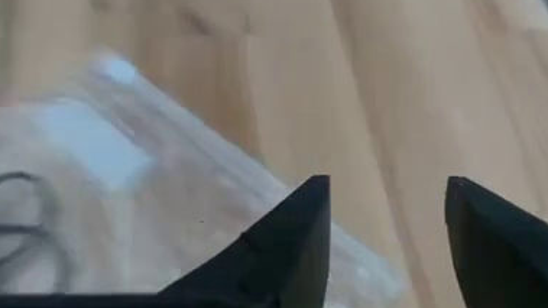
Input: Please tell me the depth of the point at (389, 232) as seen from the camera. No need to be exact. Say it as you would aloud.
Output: Eighteen centimetres.
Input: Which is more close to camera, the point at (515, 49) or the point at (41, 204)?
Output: The point at (41, 204).
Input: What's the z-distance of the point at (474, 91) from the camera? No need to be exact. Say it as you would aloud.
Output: Twenty-two centimetres.
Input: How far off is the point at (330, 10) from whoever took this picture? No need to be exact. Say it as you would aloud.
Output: Twenty-three centimetres.
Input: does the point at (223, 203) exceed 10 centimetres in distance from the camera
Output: Yes.
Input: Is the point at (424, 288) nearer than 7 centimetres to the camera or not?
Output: No.
